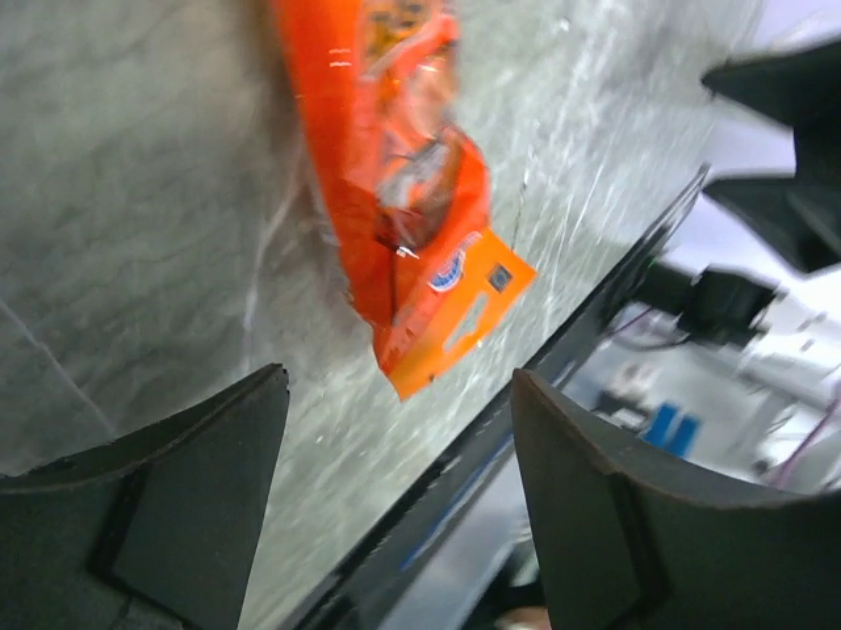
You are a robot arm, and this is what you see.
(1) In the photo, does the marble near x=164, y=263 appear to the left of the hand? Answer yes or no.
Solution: yes
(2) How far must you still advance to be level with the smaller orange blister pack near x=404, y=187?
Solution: 1.2 inches
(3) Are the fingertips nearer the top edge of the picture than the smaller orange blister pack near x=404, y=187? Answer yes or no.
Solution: no
